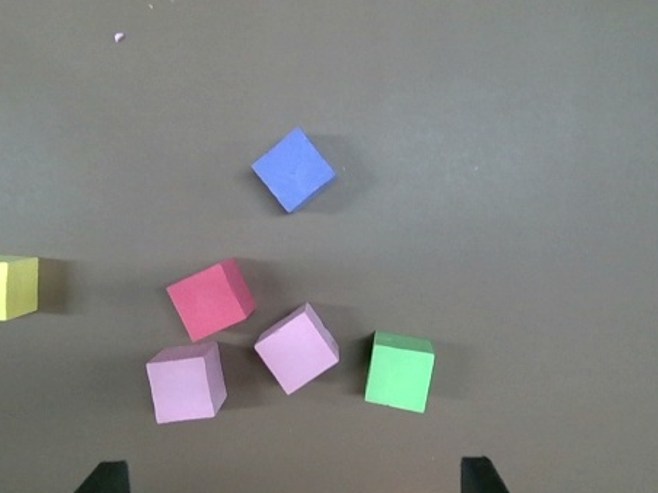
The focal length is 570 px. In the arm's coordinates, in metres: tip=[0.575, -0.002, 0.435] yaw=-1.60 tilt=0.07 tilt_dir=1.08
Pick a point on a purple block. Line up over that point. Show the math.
Purple block: at (187, 375)
Where the gripper would land: (344, 281)
Offset right in the image ~ -0.154 m
Offset up in the image ~ -0.085 m
Image right, in the arm's axes = (cos(yaw), sin(yaw)) = (cos(-1.60), sin(-1.60)) = (-0.029, -1.000)
Image up, in the arm's axes = (-sin(yaw), cos(yaw)) = (1.000, -0.029)
Move = offset right * image right + offset up * image up = -0.154 * (-0.029, -1.000) + (-0.085) * (1.000, -0.029) = (-0.081, 0.156) m
New position = tip + move = (0.575, -0.002) + (-0.081, 0.156) = (0.494, 0.154) m
Distance to move = sqrt((-0.081)**2 + 0.156**2) = 0.176 m
Lined up to begin with (within 0.02 m)? 0.176 >= 0.02, so no
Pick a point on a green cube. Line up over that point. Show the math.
Green cube: at (403, 359)
Where the gripper would land: (344, 281)
Offset right in the image ~ 0.059 m
Offset up in the image ~ -0.072 m
Image right, in the arm's axes = (cos(yaw), sin(yaw)) = (cos(-1.60), sin(-1.60)) = (-0.029, -1.000)
Image up, in the arm's axes = (-sin(yaw), cos(yaw)) = (1.000, -0.029)
Move = offset right * image right + offset up * image up = 0.059 * (-0.029, -1.000) + (-0.072) * (1.000, -0.029) = (-0.074, -0.057) m
New position = tip + move = (0.575, -0.002) + (-0.074, -0.057) = (0.501, -0.059) m
Distance to move = sqrt((-0.074)**2 + (-0.057)**2) = 0.093 m
Lined up to begin with (within 0.02 m)? 0.093 >= 0.02, so no
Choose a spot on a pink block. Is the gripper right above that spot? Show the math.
Pink block: at (296, 346)
Where the gripper would land: (344, 281)
Offset right in the image ~ -0.046 m
Offset up in the image ~ -0.057 m
Image right, in the arm's axes = (cos(yaw), sin(yaw)) = (cos(-1.60), sin(-1.60)) = (-0.029, -1.000)
Image up, in the arm's axes = (-sin(yaw), cos(yaw)) = (1.000, -0.029)
Move = offset right * image right + offset up * image up = -0.046 * (-0.029, -1.000) + (-0.057) * (1.000, -0.029) = (-0.056, 0.048) m
New position = tip + move = (0.575, -0.002) + (-0.056, 0.048) = (0.519, 0.046) m
Distance to move = sqrt((-0.056)**2 + 0.048**2) = 0.074 m
Lined up (within 0.02 m)? 0.074 >= 0.02, so no
